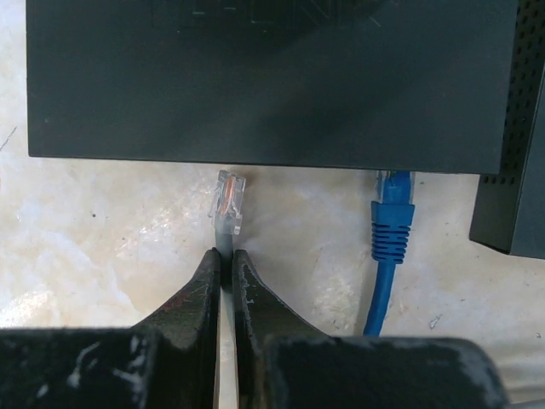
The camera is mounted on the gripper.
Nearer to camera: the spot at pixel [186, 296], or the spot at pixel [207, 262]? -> The spot at pixel [186, 296]
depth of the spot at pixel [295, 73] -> About 120 mm
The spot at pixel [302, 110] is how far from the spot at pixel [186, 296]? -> About 69 mm
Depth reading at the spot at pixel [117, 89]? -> About 120 mm
